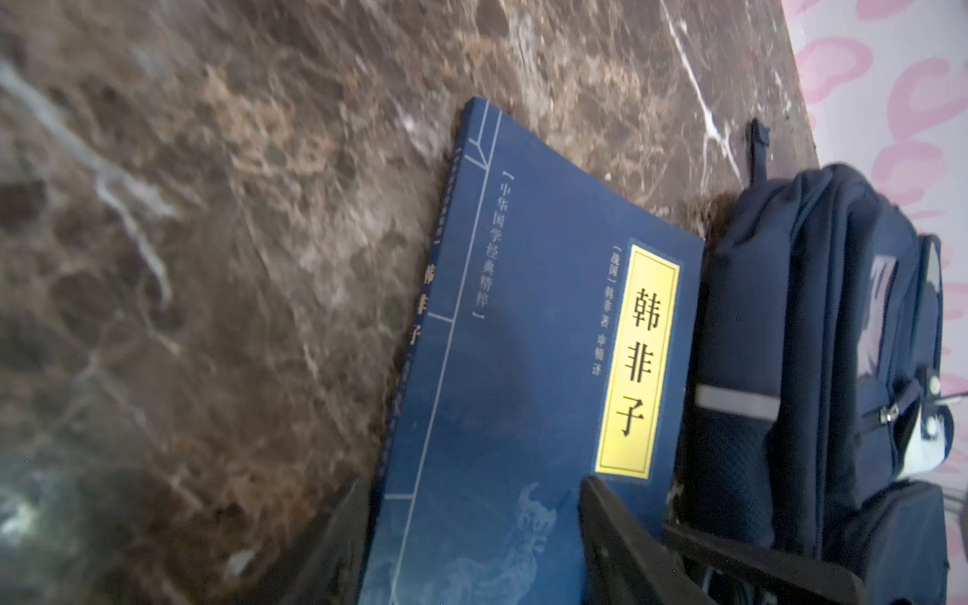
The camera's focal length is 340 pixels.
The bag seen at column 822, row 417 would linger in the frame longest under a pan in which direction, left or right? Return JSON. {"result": "right"}
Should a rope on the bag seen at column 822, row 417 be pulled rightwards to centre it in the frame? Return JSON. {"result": "no"}
